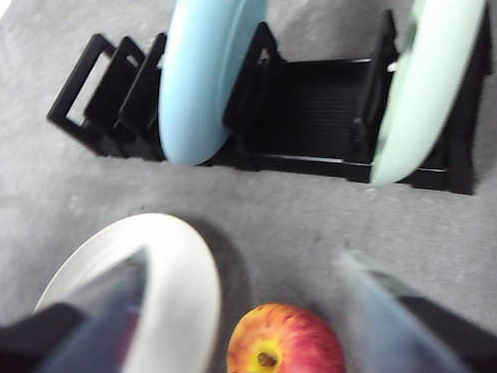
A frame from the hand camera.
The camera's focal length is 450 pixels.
**In the image, to point at the apple at column 293, row 356, up or down for the end effector?**
Down

**Needed: the hand-frame displacement taking the fingertips to the blue plate at column 214, row 42. (in centimeters) Roughly is fine.**
2 cm left, then 4 cm up, then 19 cm forward

**Before grasping the pale green plate at column 430, row 52, what lateral and vertical alignment move is needed? (in centimeters) Roughly is fine.**
9 cm right, then 5 cm up

**In the approach direction, what's the distance between the fingertips and the rack at column 307, row 123? (in centimeters) Roughly is fine.**
29 cm

**Which way must you shift to be aligned with the apple at column 293, row 356: left or right?**
Right

